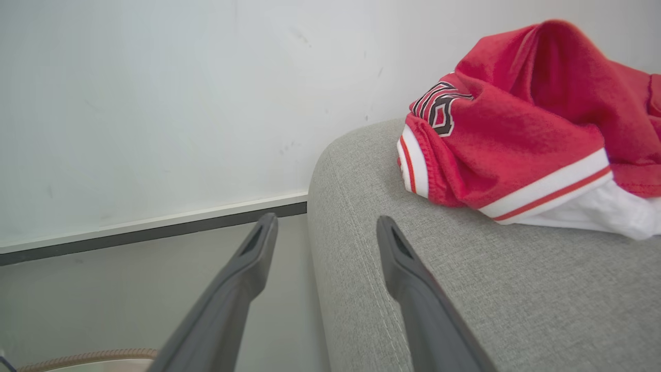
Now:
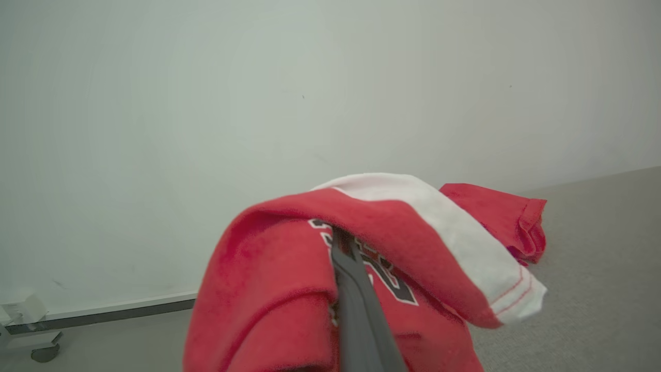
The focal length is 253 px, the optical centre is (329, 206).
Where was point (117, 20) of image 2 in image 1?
out of view
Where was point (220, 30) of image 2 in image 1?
out of view
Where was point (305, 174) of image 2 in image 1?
[273, 58]
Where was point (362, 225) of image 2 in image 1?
moved
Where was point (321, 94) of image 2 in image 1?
out of view
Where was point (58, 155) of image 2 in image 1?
out of view
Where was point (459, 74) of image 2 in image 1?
out of view
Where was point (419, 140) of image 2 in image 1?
[434, 20]
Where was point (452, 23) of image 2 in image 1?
out of view
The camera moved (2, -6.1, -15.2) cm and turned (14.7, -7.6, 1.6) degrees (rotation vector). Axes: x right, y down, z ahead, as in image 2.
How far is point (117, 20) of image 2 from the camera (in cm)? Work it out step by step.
Match in image 1: out of view, so can't triangulate
Estimated depth: about 52.2 cm
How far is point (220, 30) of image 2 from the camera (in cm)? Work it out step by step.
Match in image 1: out of view, so can't triangulate
Estimated depth: about 54.7 cm
